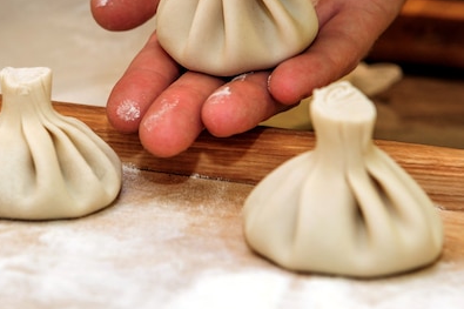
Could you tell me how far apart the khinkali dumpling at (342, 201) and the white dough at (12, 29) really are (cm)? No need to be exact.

Best guess: 34 cm.

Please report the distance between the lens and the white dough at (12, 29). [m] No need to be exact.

It's roughly 0.81 m from the lens.

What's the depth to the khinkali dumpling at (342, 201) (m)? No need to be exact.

0.51 m from the camera.

